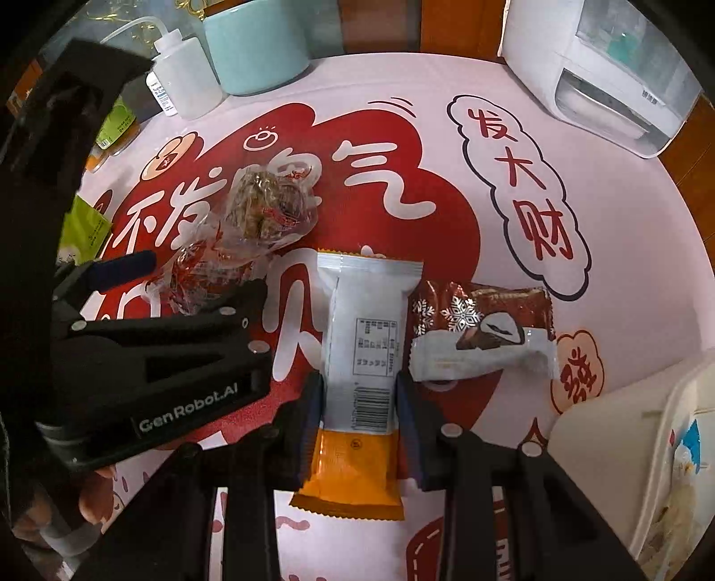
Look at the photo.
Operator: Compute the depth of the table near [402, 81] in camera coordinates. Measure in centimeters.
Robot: 21.2 cm
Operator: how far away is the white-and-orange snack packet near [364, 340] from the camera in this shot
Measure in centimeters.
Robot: 11.6 cm
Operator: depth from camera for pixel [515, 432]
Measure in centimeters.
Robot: 11.7 cm
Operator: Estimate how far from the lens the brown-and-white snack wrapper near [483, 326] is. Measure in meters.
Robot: 0.121 m
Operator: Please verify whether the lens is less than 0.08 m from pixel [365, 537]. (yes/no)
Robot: No
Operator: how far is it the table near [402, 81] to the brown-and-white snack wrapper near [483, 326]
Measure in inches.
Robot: 10.5 in
